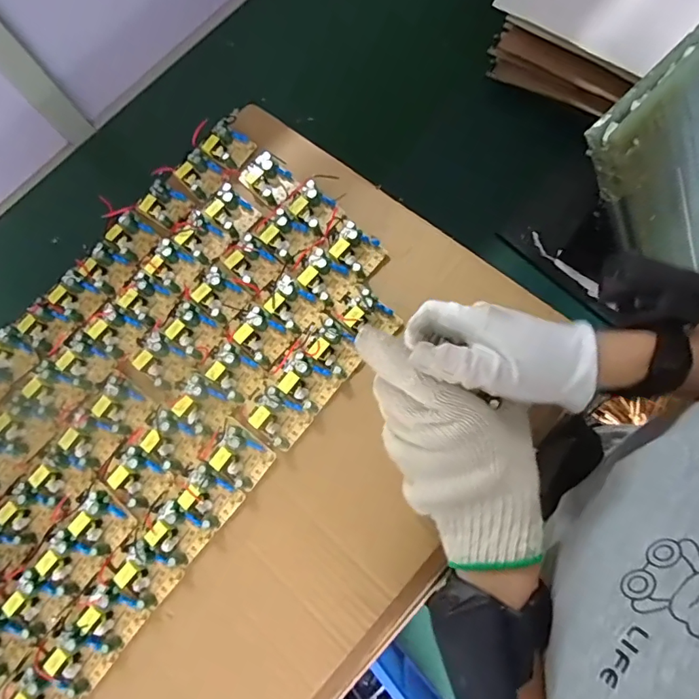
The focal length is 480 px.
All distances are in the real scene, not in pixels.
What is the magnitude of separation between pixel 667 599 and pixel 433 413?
0.138 meters

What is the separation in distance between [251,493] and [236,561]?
5.0cm

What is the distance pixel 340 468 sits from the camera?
0.365 meters

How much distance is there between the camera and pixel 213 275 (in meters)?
0.397

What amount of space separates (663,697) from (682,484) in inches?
4.13

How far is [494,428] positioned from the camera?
0.280 m

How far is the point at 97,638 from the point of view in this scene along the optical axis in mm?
340

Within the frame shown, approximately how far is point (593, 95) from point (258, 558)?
2.088 ft

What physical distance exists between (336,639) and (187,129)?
75.4cm

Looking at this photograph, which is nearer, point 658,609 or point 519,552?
point 658,609

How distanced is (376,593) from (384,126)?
62.2 cm

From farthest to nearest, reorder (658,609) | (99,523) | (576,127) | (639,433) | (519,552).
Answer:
(576,127)
(99,523)
(639,433)
(519,552)
(658,609)

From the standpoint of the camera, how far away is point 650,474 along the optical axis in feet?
0.906

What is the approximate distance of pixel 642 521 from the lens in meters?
0.259

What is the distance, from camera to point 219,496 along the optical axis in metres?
0.360

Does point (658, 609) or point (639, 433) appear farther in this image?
point (639, 433)

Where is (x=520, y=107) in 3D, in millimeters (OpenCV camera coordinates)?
(228, -323, 637)

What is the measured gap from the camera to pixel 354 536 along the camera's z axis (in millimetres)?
352

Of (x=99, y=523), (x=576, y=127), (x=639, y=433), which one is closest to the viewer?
(x=639, y=433)

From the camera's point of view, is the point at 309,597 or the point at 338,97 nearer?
the point at 309,597

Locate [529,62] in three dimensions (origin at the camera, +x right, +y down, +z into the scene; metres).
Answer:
(0.232, -0.370, 0.615)

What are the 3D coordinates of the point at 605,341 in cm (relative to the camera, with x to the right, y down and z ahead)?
(16.5, -0.5, 30.8)

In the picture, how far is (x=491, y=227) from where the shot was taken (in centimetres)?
73.6
